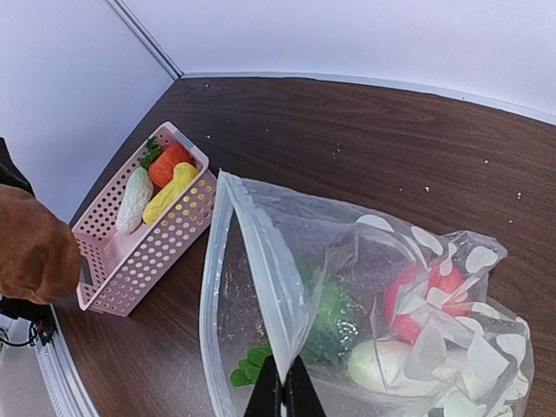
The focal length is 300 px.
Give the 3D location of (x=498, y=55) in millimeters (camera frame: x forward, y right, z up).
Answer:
(276, 283, 197)

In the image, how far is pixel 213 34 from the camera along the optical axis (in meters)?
0.590

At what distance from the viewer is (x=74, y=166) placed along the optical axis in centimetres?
71.7

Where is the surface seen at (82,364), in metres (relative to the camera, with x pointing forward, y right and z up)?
(0.423, -0.364, -0.288)

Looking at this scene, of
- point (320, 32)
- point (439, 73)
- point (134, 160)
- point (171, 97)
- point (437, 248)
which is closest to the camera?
point (437, 248)

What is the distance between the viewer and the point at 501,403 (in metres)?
0.167

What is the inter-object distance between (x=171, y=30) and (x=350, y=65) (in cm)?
49.5

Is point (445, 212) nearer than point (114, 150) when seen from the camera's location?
Yes

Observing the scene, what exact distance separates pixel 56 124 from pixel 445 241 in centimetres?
89.8

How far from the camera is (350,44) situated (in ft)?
1.385

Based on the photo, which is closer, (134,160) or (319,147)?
(319,147)

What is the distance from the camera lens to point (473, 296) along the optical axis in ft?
0.774

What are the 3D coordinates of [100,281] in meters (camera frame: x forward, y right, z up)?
(0.446, -0.307, -0.125)

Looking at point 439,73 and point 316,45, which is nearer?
point 439,73

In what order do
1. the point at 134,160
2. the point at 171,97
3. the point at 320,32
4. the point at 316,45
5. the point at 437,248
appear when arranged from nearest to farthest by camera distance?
the point at 437,248, the point at 320,32, the point at 316,45, the point at 134,160, the point at 171,97

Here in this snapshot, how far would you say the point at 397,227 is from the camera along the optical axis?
0.306 meters

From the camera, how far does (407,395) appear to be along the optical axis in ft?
0.637

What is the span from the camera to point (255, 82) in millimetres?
598

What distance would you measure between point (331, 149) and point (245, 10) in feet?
1.064

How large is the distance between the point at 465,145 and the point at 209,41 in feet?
1.929

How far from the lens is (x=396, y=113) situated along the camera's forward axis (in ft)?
1.290

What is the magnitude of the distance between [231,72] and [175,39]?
201mm

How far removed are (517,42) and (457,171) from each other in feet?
0.620
